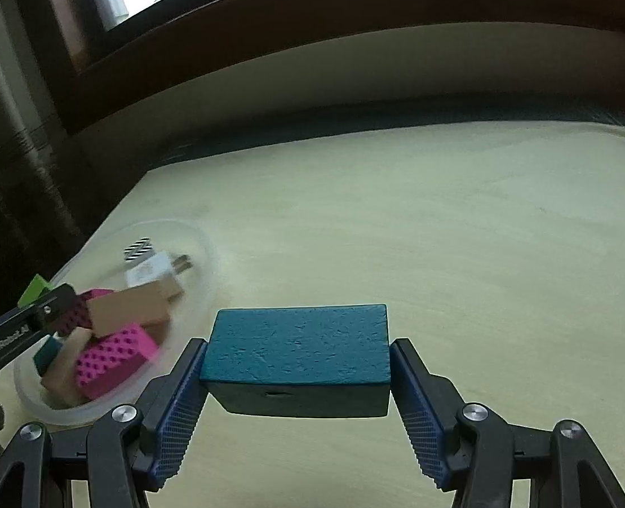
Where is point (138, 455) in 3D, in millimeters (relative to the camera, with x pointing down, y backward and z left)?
(47, -63, 40)

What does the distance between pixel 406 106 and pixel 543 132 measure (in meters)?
0.199

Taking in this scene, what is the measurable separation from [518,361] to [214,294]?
0.224m

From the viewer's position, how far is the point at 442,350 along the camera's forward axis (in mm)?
187

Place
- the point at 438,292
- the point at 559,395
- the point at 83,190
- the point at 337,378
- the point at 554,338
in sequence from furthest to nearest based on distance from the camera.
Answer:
1. the point at 83,190
2. the point at 438,292
3. the point at 554,338
4. the point at 559,395
5. the point at 337,378

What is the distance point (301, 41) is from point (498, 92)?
30.6 cm

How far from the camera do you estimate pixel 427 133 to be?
0.378 meters

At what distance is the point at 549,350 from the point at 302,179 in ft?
0.945

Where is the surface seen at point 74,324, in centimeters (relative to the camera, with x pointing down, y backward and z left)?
(5.6, -22.4, 18.8)

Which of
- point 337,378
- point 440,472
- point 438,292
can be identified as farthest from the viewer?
point 438,292

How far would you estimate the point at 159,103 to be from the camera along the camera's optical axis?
54.7 centimetres

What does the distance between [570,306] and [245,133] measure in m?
0.484

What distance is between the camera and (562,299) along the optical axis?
18.3 cm

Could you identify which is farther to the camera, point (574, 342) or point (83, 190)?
point (83, 190)

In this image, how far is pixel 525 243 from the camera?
0.738 feet

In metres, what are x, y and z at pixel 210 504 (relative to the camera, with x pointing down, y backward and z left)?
(0.137, -0.147, 0.055)

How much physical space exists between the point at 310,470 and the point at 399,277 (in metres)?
0.140

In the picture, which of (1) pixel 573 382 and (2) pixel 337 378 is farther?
(1) pixel 573 382

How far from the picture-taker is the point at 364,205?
0.307 m

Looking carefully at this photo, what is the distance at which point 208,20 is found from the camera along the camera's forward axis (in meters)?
0.427

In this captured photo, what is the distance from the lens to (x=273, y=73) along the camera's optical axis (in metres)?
0.486

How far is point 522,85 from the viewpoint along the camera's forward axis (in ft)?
1.355

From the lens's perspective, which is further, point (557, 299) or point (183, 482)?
point (557, 299)
